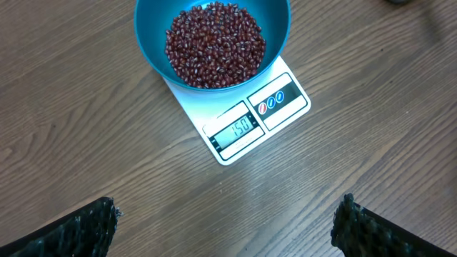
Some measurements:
Which way is the beans near (213, 43) from the hand, and how far along each of the hand's axes? Use cm. Leave out the unit. Use signs: + is right and down and forward.
(-2.0, -4.0, 23.7)
Looking at this photo, what's the depth of the bowl near (154, 61)? Use cm. Leave out the unit.
25.9
what is distance of the scale near (286, 100) to the camera
Use cm. Leave out the unit.
31.8
left or right to line up w/ the scale near (286, 100)?
right
What lateral offset do the fingertips have to make up to be aligned with the bowl near (154, 61)? Use cm. Leave out the unit. Count right as positive.
-8.4
In the camera on the hand, the bowl near (154, 61) is how much up or down from the gripper center line? Use cm. Leave out the unit. Use signs: + is down.
-2.7
